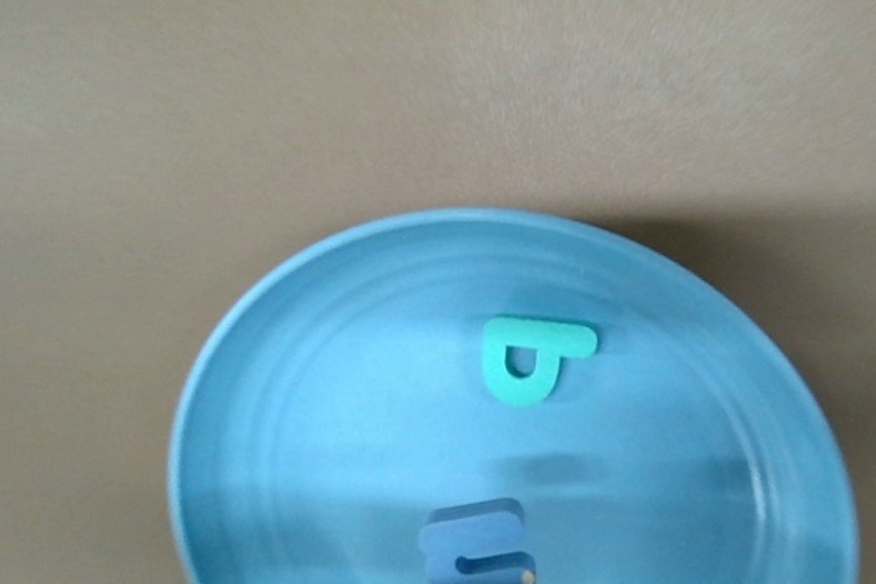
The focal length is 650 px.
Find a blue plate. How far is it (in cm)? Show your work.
Pixel: (678, 474)
Edges: (173, 443), (844, 473)
Span in the image = √((844 - 173)² + (473 - 443)²) = 672 px
True span ≈ 18.2 cm
Depth = focal length · true span / span in the image = 650 · 18.2 / 672 = 17.6 cm
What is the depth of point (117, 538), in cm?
23.6
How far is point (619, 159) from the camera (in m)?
0.165
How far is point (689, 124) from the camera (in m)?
0.160
